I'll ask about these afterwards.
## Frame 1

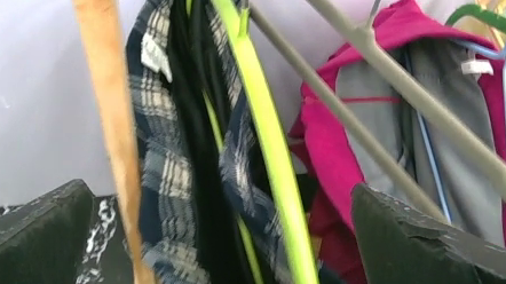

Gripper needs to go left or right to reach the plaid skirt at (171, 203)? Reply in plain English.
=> Left for the plaid skirt at (171, 203).
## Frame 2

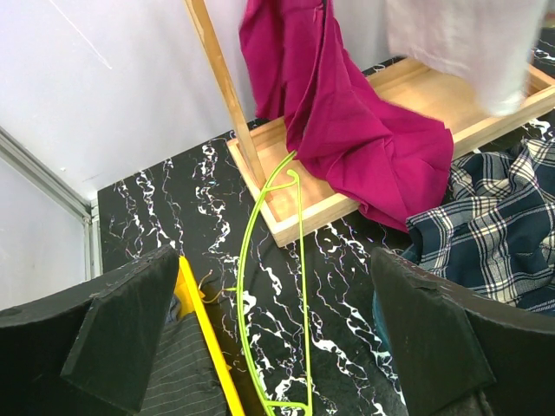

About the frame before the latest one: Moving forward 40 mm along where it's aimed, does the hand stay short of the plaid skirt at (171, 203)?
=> yes
